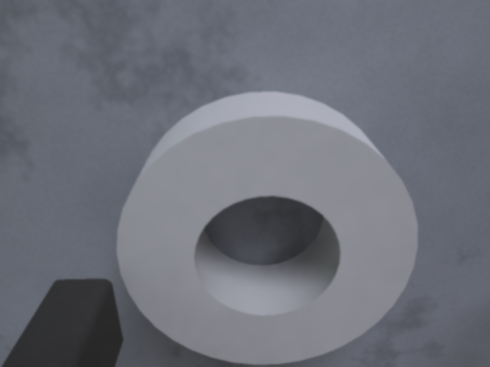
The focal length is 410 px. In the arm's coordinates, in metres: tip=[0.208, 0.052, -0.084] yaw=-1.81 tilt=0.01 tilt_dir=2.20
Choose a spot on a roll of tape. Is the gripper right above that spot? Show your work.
Roll of tape: at (286, 292)
Spot straight below the gripper: (343, 297)
Offset right in the image ≈ -0.012 m
Offset up in the image ≈ -0.004 m
Image right, in the arm's axes = (cos(yaw), sin(yaw)) = (cos(-1.81), sin(-1.81)) = (-0.237, -0.972)
Image up, in the arm's axes = (-sin(yaw), cos(yaw)) = (0.972, -0.237)
Move = offset right × image right + offset up × image up = -0.012 × (-0.237, -0.972) + (-0.004) × (0.972, -0.237) = (-0.001, 0.013) m
Target = tip + move = (0.208, 0.052) + (-0.001, 0.013) = (0.207, 0.065) m
Distance to move = √((-0.001)² + 0.013²) = 0.013 m
Lined up (within 0.02 m)? 0.013 < 0.02, so yes
